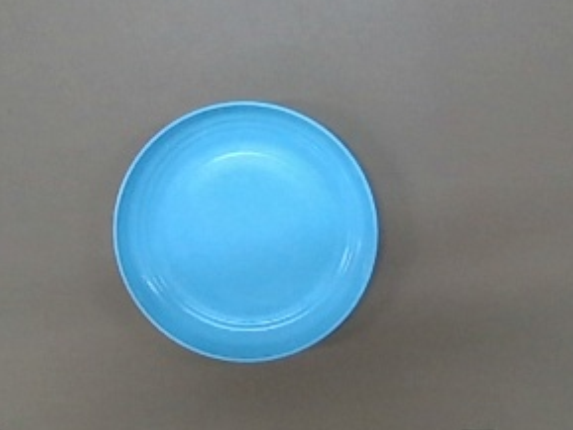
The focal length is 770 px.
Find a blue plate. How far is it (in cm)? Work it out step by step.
Pixel: (244, 209)
Edge pixels: (114, 232), (377, 232)
Size in pixels = 377 - 114 = 263 px
Actual size ≈ 19.7 cm
Depth = focal length · actual size / size in pixels = 770 · 19.7 / 263 = 57.7 cm
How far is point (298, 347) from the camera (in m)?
0.58
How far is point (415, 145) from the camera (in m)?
0.59
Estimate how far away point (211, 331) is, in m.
0.59
